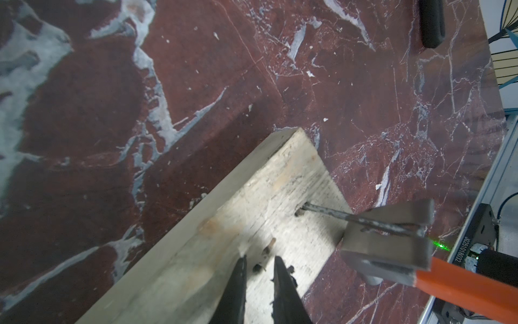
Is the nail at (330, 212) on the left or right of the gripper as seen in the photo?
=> Right.
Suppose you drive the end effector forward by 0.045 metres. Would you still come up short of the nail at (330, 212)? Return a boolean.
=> False
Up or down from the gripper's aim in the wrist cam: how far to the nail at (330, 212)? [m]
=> Up by 0.012 metres.
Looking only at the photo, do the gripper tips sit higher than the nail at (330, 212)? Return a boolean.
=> False.
